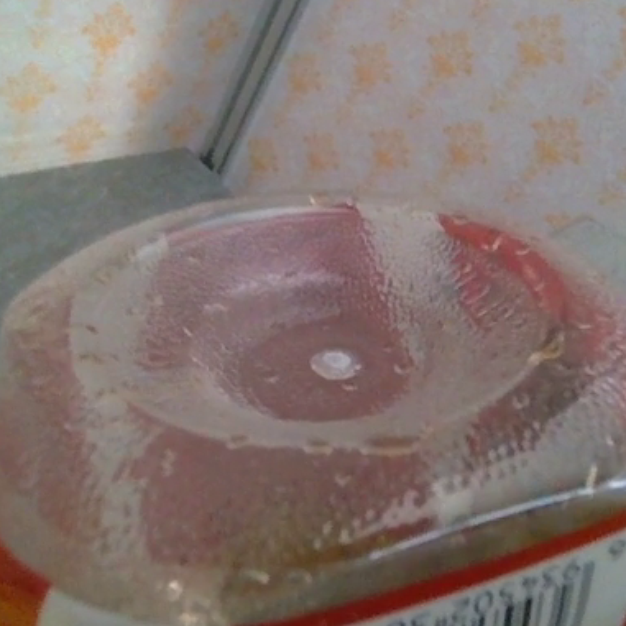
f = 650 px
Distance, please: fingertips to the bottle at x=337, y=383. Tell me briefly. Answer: Straight-line range from the fingertips to the bottle at x=337, y=383: 3.2 cm.
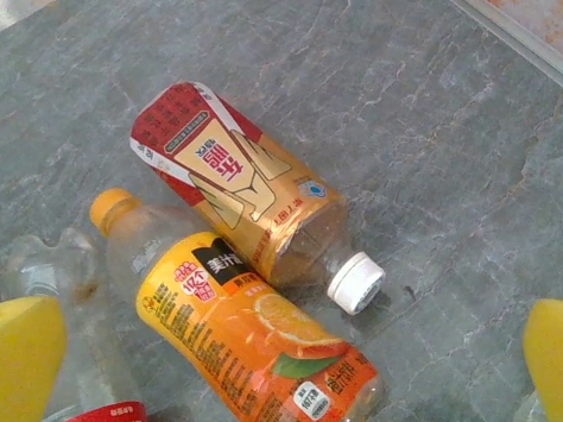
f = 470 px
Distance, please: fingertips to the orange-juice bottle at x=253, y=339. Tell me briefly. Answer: Straight-line range from the fingertips to the orange-juice bottle at x=253, y=339: 14.0 cm.
